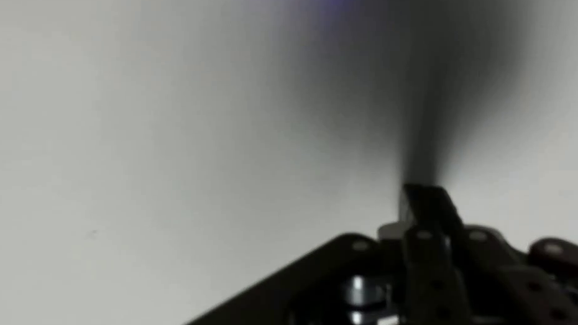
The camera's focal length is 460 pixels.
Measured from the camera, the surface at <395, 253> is 12.3 centimetres away.
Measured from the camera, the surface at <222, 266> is 18.7 centimetres away.
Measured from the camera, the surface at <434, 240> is 12.1 centimetres away.
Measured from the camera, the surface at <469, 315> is 8.4 centimetres away.
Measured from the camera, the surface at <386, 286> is 11.9 centimetres away.
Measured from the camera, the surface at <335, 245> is 11.8 centimetres away.
